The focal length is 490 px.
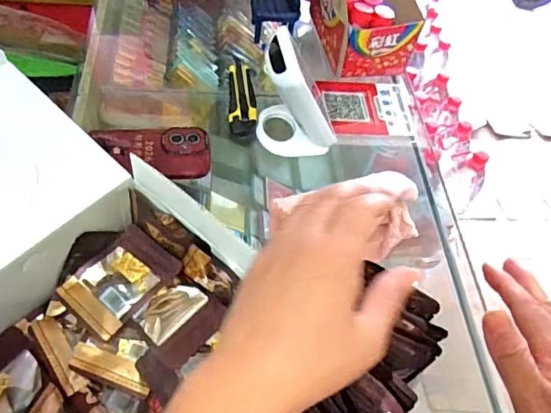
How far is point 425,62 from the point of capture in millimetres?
1242

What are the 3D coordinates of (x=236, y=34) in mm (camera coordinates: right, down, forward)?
(-81, -354, 1003)

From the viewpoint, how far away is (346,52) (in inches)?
28.49

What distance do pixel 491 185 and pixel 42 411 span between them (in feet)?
6.257

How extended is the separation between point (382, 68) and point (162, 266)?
1.570 ft

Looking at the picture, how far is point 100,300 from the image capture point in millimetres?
463

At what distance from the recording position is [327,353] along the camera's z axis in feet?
0.843

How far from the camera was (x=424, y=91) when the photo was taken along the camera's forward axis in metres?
1.189

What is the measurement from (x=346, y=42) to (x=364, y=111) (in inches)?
4.01

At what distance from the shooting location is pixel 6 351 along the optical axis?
0.469m

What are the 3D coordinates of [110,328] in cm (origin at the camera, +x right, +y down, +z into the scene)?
(-15.6, 11.6, 45.4)

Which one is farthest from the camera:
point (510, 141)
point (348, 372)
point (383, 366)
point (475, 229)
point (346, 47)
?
point (510, 141)

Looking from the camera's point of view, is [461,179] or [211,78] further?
[461,179]

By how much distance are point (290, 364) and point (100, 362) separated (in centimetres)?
26.7

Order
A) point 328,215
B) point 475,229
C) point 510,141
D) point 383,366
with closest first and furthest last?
point 328,215 → point 383,366 → point 475,229 → point 510,141

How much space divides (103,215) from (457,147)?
0.861 m

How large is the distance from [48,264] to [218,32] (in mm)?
712

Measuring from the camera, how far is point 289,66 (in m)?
0.561

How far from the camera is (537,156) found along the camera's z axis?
212.0 centimetres

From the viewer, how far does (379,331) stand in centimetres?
27.5

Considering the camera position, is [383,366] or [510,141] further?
[510,141]

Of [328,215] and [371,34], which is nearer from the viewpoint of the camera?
[328,215]

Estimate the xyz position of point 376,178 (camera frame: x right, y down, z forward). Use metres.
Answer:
(0.128, -0.035, 0.639)
